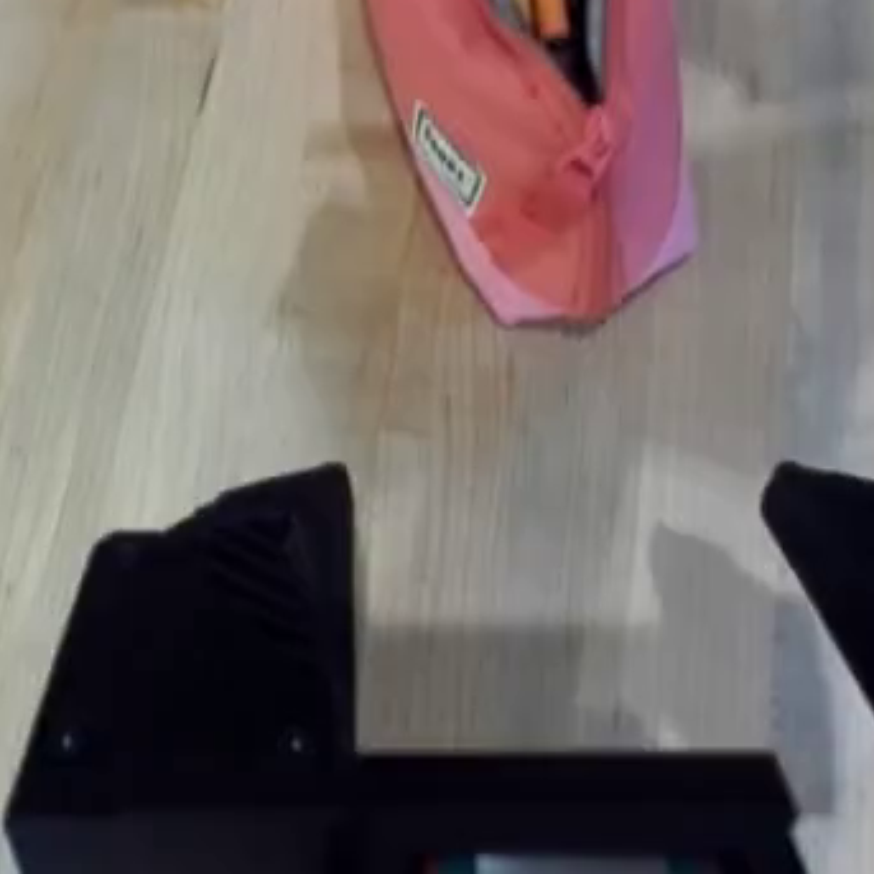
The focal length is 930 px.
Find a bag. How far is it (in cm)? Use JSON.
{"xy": [549, 171], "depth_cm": 26.8}
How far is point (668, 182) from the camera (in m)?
0.295
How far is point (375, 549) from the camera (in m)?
0.314
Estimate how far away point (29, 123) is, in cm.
37.4
